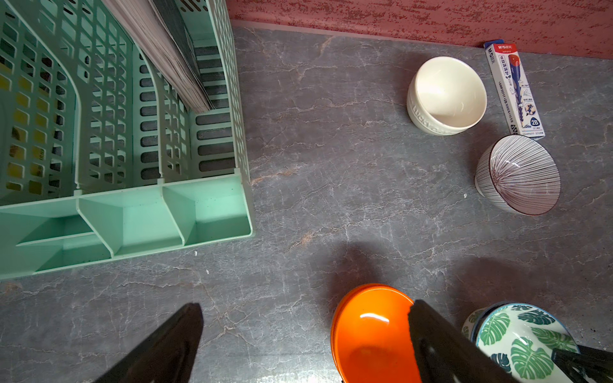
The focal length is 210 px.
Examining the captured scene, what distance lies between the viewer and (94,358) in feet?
0.87

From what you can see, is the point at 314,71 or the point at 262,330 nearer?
the point at 262,330

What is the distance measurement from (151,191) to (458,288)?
0.43 metres

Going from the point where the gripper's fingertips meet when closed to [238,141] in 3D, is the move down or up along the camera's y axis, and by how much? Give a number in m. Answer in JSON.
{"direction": "up", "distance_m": 0.107}

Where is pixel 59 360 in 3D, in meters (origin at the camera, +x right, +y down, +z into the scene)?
(-0.299, 0.195, 0.261)

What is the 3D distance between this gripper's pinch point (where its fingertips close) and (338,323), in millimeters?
168

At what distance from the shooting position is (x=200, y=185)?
245mm

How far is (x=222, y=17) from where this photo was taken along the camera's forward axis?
0.28 meters

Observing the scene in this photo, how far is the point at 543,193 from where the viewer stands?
0.33m

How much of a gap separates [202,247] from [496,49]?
61.3 centimetres

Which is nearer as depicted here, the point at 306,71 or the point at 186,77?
the point at 186,77

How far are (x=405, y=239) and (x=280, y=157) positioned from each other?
0.750ft

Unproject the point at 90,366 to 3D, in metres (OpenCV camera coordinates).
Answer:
(-0.263, 0.203, 0.263)

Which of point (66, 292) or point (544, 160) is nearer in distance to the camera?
point (66, 292)

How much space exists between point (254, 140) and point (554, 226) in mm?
522

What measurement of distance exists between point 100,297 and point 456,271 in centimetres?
50.1

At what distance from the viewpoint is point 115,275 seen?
11.24 inches

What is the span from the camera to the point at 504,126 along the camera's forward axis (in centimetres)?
39.5

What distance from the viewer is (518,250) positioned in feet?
1.14

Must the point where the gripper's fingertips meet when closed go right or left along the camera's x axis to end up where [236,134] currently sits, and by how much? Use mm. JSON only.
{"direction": "left", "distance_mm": 82}

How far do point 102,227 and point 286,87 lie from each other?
30.9 centimetres

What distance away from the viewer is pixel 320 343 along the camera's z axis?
291 millimetres

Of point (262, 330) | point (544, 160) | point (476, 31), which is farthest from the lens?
point (476, 31)

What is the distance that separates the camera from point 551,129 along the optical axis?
0.40 meters

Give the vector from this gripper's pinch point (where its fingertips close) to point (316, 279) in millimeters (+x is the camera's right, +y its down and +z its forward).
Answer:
(17, 69, 213)

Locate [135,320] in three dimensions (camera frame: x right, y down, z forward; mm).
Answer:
(-218, 158, 277)

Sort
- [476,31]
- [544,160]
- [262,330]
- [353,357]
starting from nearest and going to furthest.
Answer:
[353,357]
[262,330]
[544,160]
[476,31]
